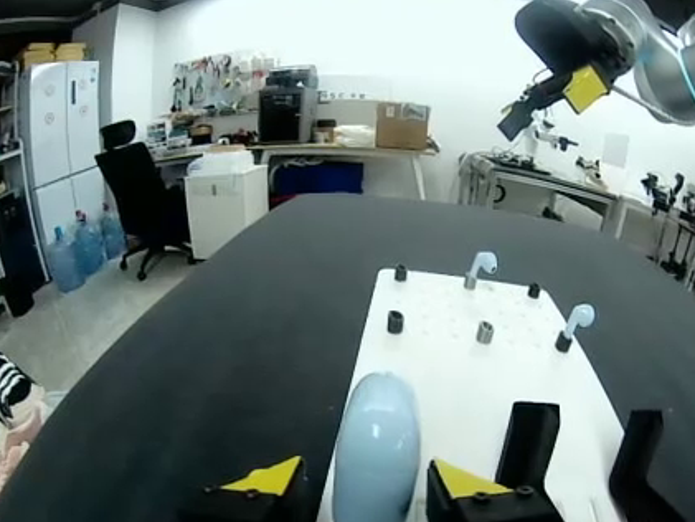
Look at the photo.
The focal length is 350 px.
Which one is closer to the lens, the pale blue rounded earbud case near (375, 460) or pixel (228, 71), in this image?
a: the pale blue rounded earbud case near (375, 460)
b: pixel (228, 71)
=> a: the pale blue rounded earbud case near (375, 460)
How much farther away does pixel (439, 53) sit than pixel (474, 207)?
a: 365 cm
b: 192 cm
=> b: 192 cm
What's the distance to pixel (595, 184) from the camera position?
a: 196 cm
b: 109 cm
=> a: 196 cm
